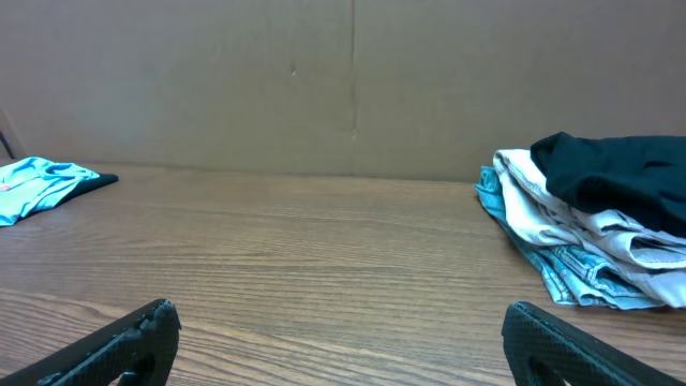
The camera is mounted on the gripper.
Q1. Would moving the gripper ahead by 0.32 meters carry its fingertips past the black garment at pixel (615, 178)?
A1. Yes

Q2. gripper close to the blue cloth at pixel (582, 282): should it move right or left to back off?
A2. left

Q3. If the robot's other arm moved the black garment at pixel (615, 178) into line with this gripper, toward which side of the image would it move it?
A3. left

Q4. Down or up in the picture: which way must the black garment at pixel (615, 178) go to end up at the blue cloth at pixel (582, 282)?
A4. down

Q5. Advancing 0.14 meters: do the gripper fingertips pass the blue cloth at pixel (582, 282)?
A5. No

